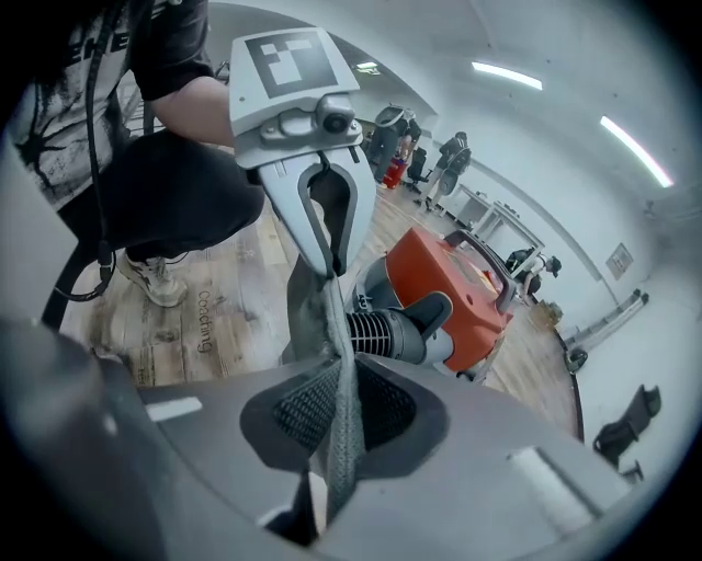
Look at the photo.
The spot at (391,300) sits 206 millimeters from the camera.
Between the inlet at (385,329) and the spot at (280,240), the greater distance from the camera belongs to the spot at (280,240).
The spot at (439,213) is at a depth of 3157 millimeters.
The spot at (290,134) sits 95 millimeters from the camera.
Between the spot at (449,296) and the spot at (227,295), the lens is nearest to the spot at (449,296).
